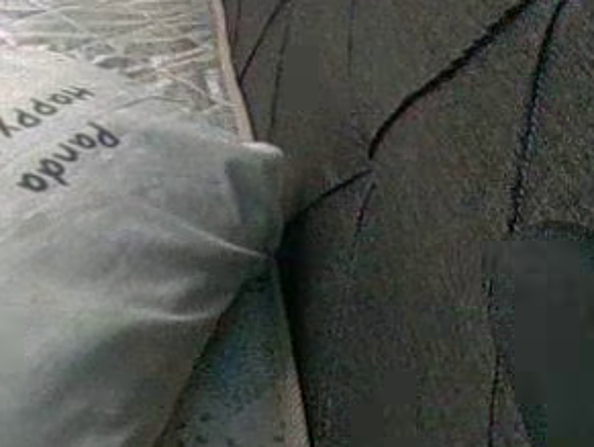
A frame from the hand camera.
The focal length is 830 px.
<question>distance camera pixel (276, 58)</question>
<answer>72.2 centimetres</answer>
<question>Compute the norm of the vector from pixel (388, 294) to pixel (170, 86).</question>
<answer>50.4 centimetres</answer>
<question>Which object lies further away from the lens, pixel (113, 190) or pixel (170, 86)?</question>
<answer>pixel (170, 86)</answer>
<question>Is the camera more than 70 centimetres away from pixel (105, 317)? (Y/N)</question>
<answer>N</answer>
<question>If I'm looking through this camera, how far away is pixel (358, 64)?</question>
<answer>50.2 centimetres</answer>
